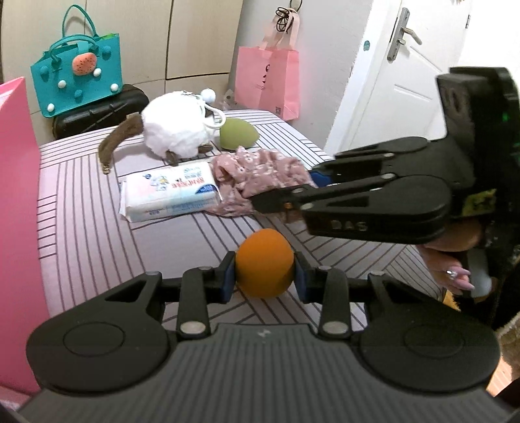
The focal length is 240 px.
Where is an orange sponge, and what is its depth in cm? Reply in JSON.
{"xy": [264, 260], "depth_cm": 12.6}
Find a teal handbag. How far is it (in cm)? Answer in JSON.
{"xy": [78, 71], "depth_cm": 46.4}
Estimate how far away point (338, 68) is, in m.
0.66
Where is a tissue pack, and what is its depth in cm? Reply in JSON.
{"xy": [187, 188], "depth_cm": 19.6}
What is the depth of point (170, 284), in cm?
9.1
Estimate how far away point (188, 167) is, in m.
0.21
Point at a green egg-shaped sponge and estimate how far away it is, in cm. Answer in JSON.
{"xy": [237, 132], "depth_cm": 27.7}
